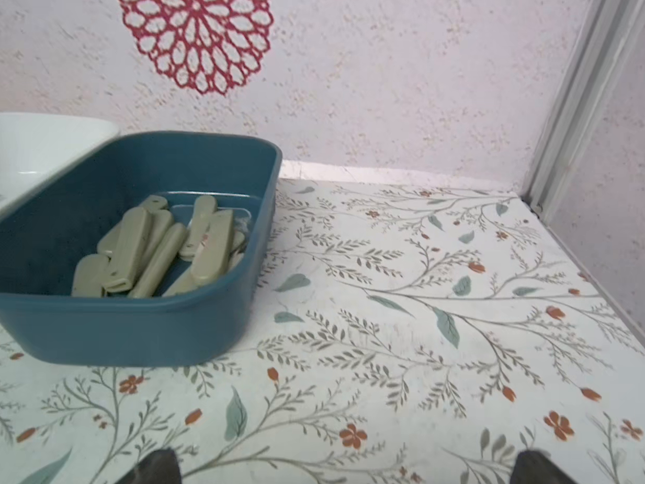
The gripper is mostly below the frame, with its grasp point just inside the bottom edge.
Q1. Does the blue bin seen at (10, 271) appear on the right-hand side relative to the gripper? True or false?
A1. false

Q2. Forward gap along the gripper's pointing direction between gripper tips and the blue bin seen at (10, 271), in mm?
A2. 136

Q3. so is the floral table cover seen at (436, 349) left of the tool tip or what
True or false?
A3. false

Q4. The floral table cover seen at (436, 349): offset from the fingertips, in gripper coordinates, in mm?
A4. right: 65, down: 75, forward: 147

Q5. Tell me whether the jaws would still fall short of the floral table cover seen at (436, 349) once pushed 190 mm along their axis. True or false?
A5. false

